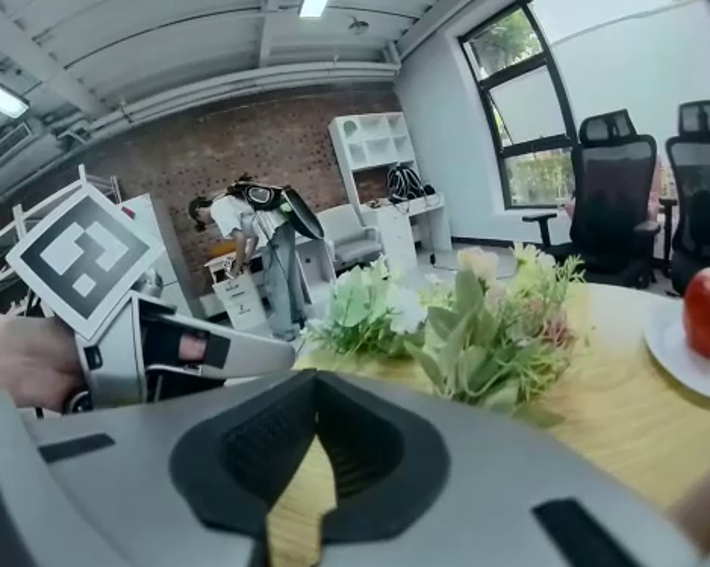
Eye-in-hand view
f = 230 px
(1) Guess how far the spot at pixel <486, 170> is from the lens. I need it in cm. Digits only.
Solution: 232
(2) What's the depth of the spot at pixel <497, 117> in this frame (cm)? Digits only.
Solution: 211
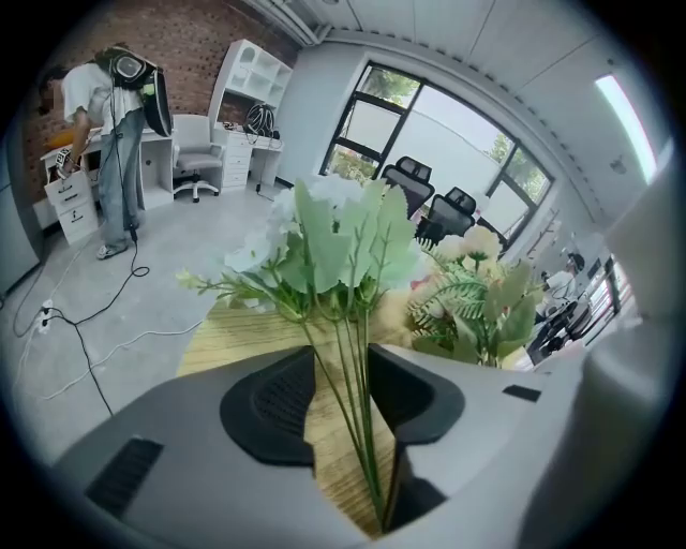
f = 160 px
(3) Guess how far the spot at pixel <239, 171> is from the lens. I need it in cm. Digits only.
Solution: 165
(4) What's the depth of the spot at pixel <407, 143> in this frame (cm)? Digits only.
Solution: 202
